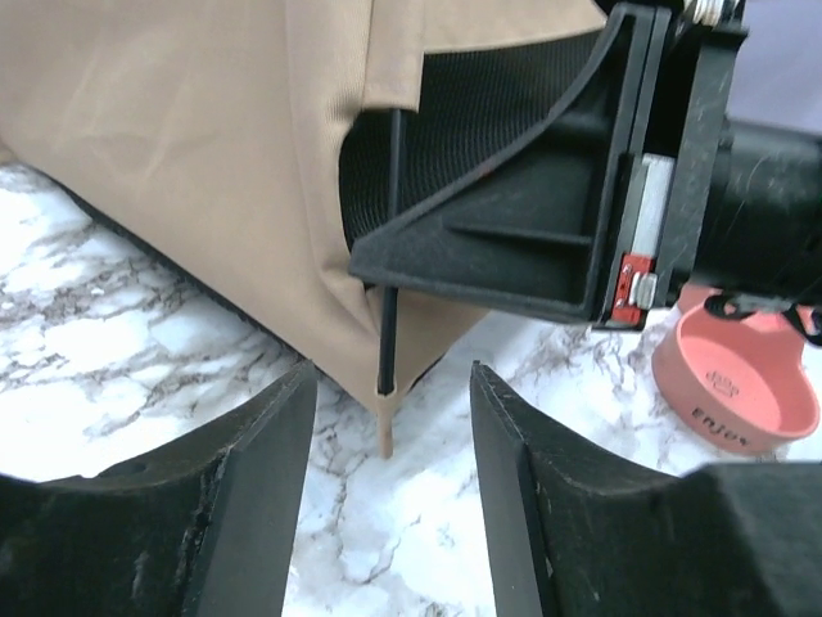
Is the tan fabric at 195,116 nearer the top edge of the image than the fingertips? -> yes
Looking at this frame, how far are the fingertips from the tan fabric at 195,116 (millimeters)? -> 197
